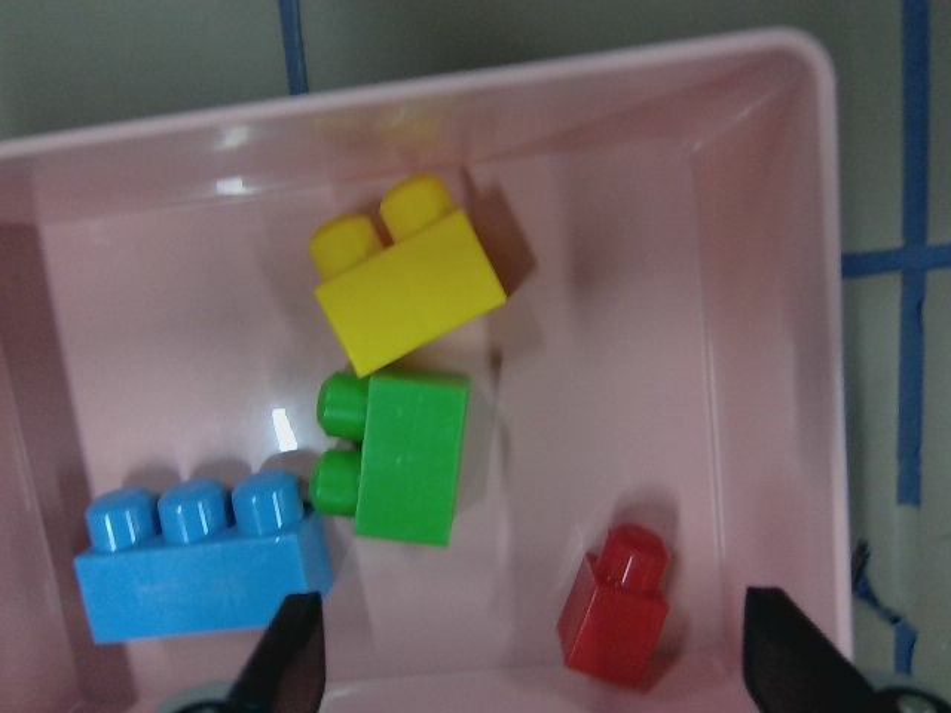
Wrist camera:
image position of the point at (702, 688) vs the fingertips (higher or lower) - lower
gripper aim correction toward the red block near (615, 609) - 41 mm right, 52 mm down
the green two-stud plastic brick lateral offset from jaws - 40 mm left
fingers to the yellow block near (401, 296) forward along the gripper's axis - 98 mm
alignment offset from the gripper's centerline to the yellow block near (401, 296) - 41 mm left, 71 mm up
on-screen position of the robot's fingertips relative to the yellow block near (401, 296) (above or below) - below
